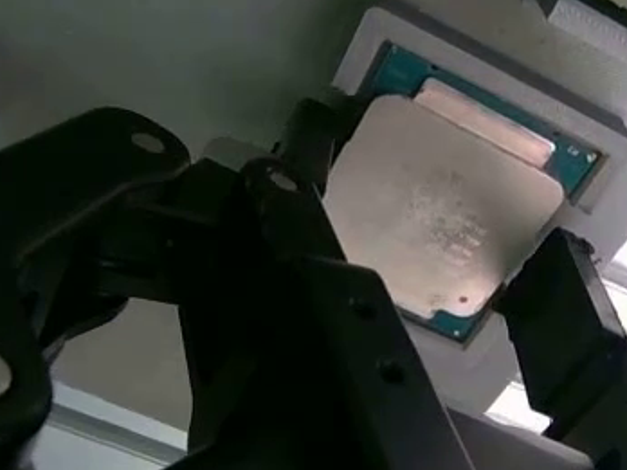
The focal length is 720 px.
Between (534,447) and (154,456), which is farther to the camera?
(154,456)

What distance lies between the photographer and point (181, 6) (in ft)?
0.469

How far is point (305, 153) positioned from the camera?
0.127 metres

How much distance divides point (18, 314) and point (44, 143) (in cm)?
3.3

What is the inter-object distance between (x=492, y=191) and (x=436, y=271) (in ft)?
0.069

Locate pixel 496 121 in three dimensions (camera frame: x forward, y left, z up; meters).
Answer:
(0.132, -0.035, 0.021)

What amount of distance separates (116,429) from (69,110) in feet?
0.349

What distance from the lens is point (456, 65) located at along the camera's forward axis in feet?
0.424

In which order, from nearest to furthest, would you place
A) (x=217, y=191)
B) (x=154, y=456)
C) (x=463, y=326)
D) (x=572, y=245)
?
(x=217, y=191)
(x=572, y=245)
(x=463, y=326)
(x=154, y=456)

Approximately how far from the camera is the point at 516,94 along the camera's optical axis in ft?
0.429

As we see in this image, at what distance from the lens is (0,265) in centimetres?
7.6

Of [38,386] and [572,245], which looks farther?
[572,245]

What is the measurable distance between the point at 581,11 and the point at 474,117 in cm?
2.9

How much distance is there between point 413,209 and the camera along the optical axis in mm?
142

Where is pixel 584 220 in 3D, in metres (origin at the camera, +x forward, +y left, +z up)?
(0.150, -0.059, 0.003)

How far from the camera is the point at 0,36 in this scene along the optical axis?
0.152 meters

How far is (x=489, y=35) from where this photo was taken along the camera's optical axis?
13.6 centimetres

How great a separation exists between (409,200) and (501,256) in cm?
2.3

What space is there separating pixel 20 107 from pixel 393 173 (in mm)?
83

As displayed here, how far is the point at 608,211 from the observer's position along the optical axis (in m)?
0.150

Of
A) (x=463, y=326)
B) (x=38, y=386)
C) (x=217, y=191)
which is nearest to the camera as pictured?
(x=38, y=386)

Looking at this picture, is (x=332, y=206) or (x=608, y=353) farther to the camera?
(x=332, y=206)

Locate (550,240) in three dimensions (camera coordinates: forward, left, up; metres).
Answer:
(0.142, -0.048, -0.001)
